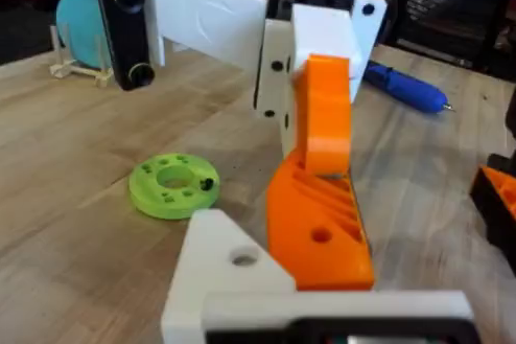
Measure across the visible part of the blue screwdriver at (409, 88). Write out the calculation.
Real size ≈ 4.4 cm
Opposite edges: (403, 102), (414, 78)
Size in pixels = sqrt((414 - 403)^2 + (102 - 78)^2) = 26 px
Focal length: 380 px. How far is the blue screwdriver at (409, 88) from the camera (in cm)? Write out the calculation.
Depth = focal length * real size / size in pixels = 380 * 4.4 / 26 = 64.3 cm
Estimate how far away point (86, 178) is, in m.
0.401
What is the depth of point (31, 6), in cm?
322.9
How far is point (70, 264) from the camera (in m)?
0.316
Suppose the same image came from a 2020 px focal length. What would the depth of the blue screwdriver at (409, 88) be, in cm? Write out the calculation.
Depth = focal length * real size / size in pixels = 2020 * 4.4 / 26 = 341.8 cm
